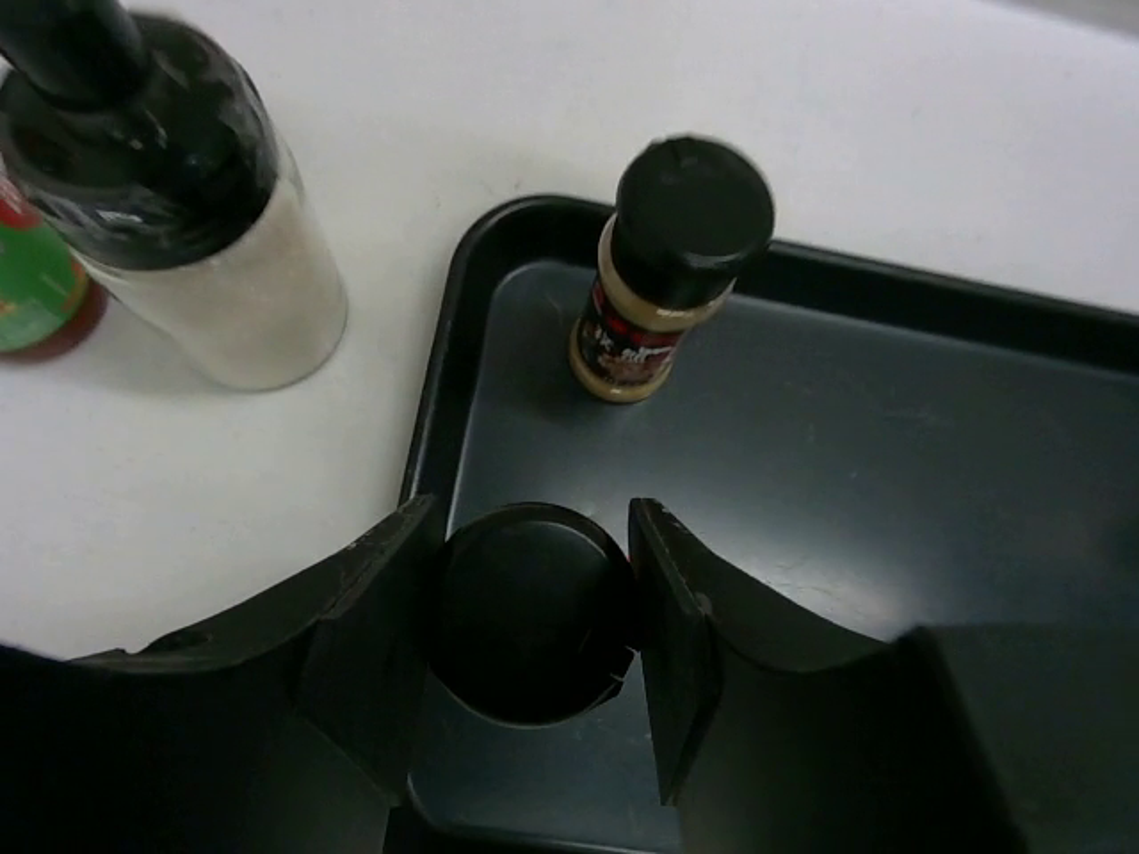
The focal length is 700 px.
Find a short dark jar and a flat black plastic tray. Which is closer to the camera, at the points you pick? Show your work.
Short dark jar: at (534, 650), depth ≈ 12.9 cm
Flat black plastic tray: at (926, 463), depth ≈ 27.7 cm
Compare the depths: 12.9 < 27.7
Closer to the camera: short dark jar
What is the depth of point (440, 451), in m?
0.240
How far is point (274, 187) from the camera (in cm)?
17.7
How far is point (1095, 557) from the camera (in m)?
0.274
